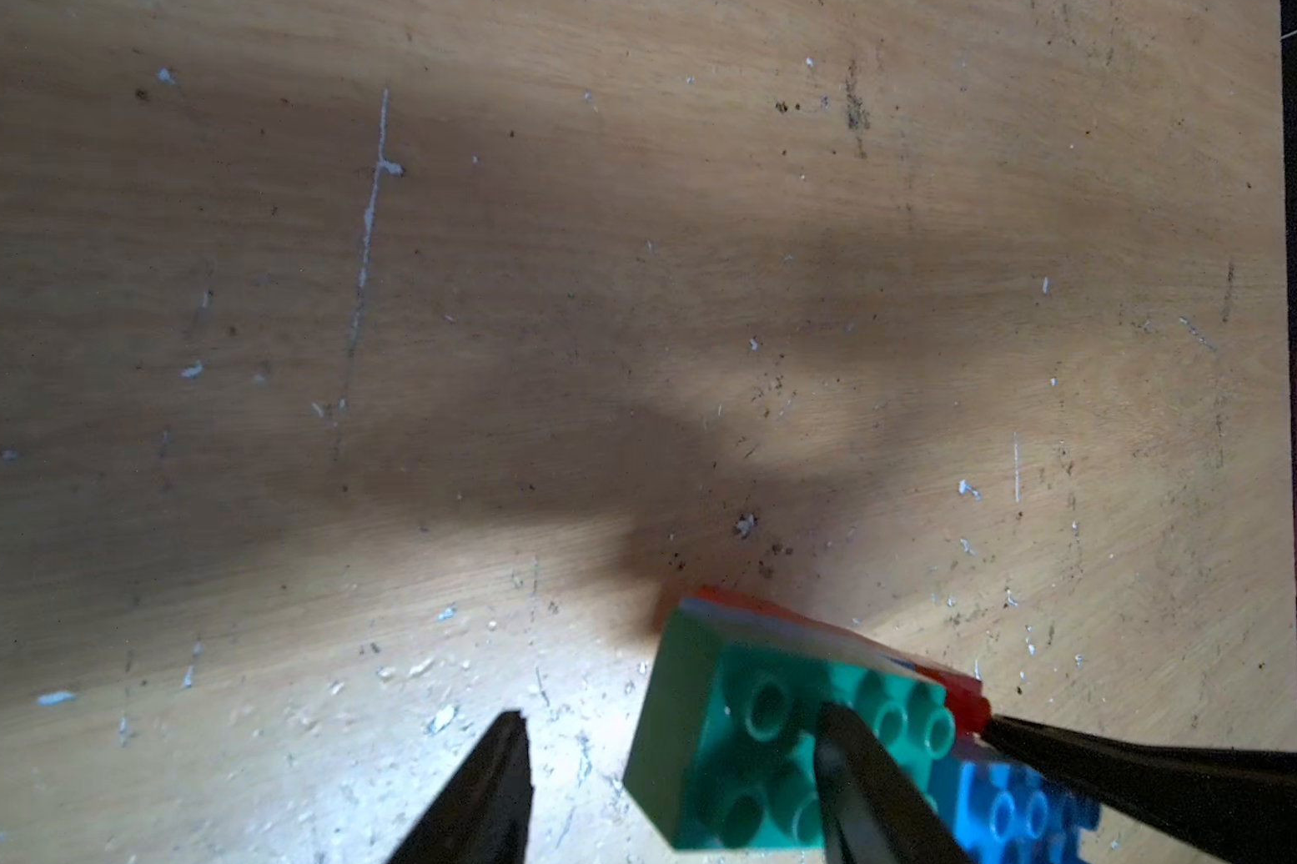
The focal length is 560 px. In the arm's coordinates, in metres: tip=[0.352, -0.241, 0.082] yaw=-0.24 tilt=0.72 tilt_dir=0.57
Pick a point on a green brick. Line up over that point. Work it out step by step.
Green brick: at (720, 750)
Going straight down, the gripper lands at: (660, 734)
Gap right in the image ≈ 0.006 m
Gap up in the image ≈ -0.001 m
Image right, in the arm's axes = (cos(yaw), sin(yaw)) = (cos(-0.24), sin(-0.24)) = (0.971, -0.238)
Image up, in the arm's axes = (-sin(yaw), cos(yaw)) = (0.238, 0.971)
Move = gap right × image right + gap up × image up = 0.006 × (0.971, -0.238) + (-0.001) × (0.238, 0.971) = (0.006, -0.002) m
Goal = tip + move = (0.352, -0.241) + (0.006, -0.002) = (0.358, -0.243) m
Length of the move = √(0.006² + (-0.002)²) = 0.006 m
Lined up before the move (within 0.02 m)? 0.006 < 0.02, so yes
